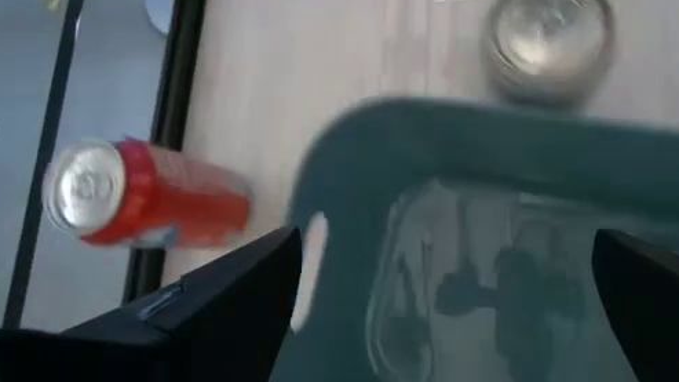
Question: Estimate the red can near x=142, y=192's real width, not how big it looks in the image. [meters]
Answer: Approximately 0.063 meters.

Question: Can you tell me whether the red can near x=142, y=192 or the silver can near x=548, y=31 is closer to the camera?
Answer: The silver can, I think.

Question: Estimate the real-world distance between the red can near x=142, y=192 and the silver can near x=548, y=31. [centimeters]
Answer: Roughly 23.0 centimeters in a straight line.

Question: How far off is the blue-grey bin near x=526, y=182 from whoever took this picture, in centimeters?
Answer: Looks like 29.7 centimeters.

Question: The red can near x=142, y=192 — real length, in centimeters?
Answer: Roughly 13.2 centimeters at its longest.

